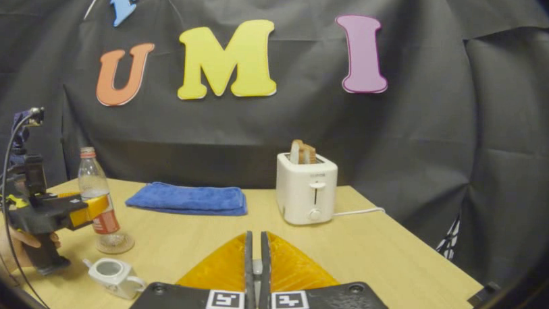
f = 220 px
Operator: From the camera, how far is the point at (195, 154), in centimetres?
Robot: 71.5
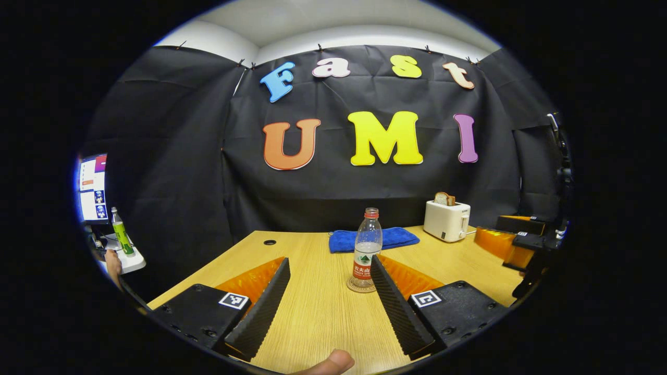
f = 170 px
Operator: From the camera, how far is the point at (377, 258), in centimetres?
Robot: 14.0
